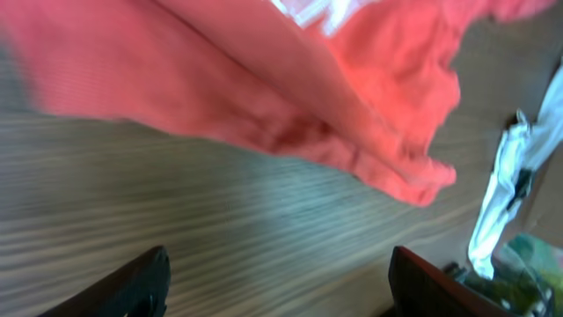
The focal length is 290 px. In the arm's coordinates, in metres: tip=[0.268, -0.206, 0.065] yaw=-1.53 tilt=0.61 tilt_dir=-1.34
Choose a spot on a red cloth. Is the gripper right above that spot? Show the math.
Red cloth: at (206, 69)
Where the gripper would land: (197, 178)
Error right in the image ≈ 0.008 m
Error up in the image ≈ 0.058 m
Image right, in the arm's axes = (cos(yaw), sin(yaw)) = (cos(-1.53), sin(-1.53)) = (0.041, -0.999)
Image up, in the arm's axes = (-sin(yaw), cos(yaw)) = (0.999, 0.041)
Move = error right × image right + error up × image up = 0.008 × (0.041, -0.999) + 0.058 × (0.999, 0.041) = (0.058, -0.006) m
New position = tip + move = (0.268, -0.206) + (0.058, -0.006) = (0.326, -0.212) m
Length of the move = √(0.058² + (-0.006)²) = 0.058 m
Lined up (within 0.02 m)? 0.058 ≥ 0.02, so no
